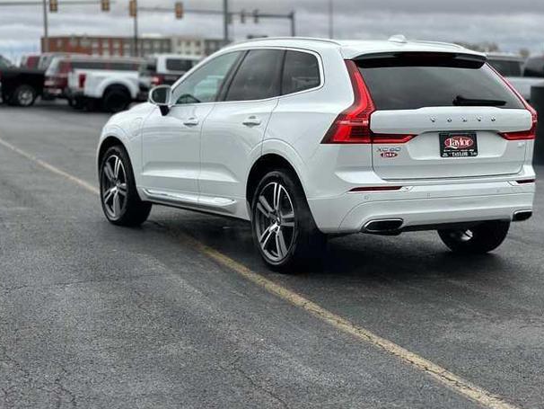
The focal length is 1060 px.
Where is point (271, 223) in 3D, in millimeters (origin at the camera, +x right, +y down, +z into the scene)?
(-3, 137, 7800)

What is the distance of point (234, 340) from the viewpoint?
585 centimetres

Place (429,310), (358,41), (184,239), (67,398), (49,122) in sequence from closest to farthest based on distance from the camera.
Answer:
(67,398) < (429,310) < (358,41) < (184,239) < (49,122)

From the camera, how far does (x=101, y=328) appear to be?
20.2 ft

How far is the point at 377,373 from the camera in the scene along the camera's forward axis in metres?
5.22

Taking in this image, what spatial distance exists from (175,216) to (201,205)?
81.0 inches

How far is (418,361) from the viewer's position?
541 cm

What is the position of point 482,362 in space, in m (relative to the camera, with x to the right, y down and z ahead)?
(1.07, 0.80, 5.39)

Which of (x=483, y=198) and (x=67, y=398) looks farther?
(x=483, y=198)

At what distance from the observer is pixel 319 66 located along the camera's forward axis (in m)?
7.58

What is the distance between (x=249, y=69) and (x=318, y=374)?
377 centimetres

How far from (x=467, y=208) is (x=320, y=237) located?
1.05 meters

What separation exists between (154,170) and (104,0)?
2031 inches

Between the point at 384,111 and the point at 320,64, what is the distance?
0.70 m

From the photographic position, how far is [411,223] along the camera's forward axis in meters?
7.22

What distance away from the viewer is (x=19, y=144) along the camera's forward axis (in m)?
20.6

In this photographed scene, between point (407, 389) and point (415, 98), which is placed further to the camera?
point (415, 98)

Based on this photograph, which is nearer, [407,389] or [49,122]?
[407,389]

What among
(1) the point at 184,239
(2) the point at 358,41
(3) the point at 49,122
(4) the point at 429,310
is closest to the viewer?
(4) the point at 429,310

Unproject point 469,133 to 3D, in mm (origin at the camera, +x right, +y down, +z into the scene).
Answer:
(1396, -500, 7446)

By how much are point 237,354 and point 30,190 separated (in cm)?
789

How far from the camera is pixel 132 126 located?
984 cm

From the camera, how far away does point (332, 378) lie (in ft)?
16.8
